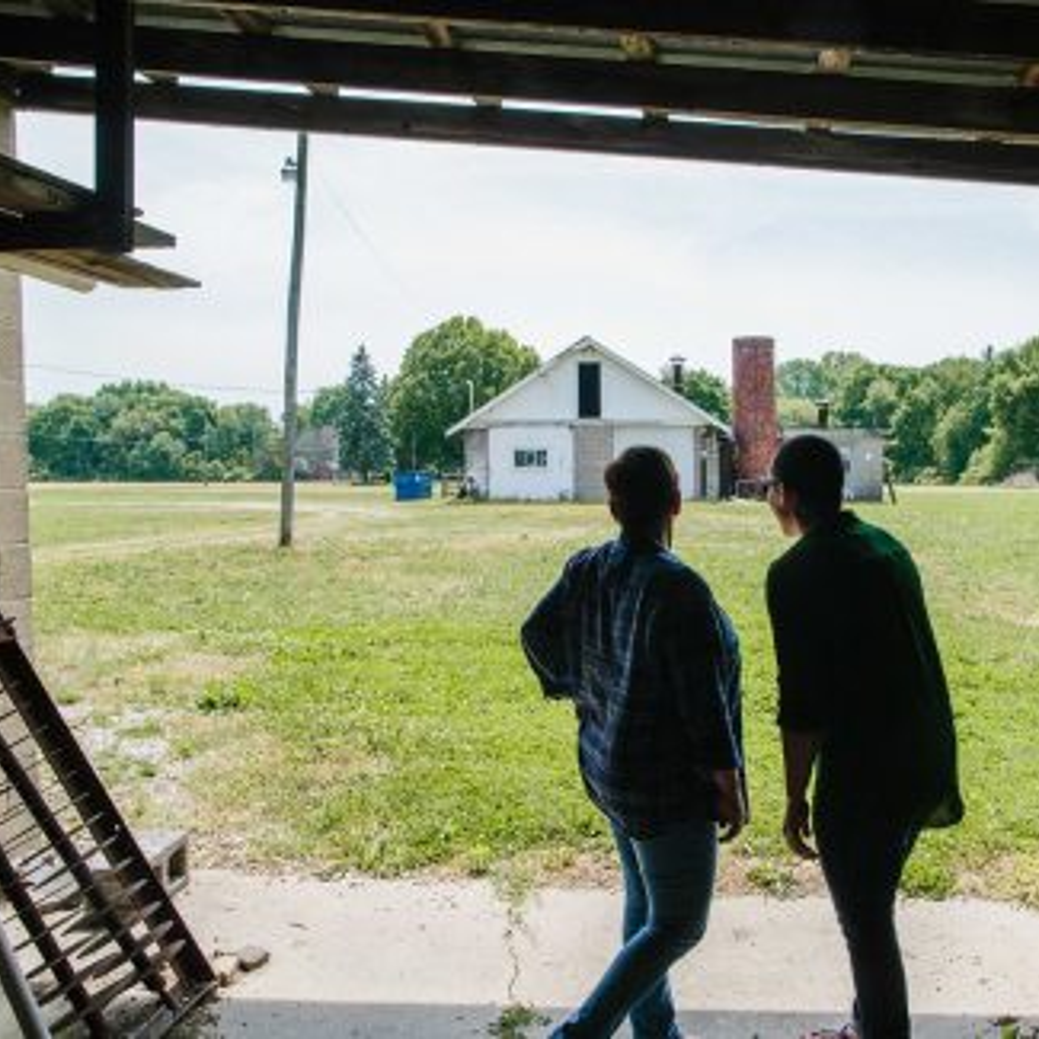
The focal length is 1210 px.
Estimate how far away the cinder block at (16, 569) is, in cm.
546.9
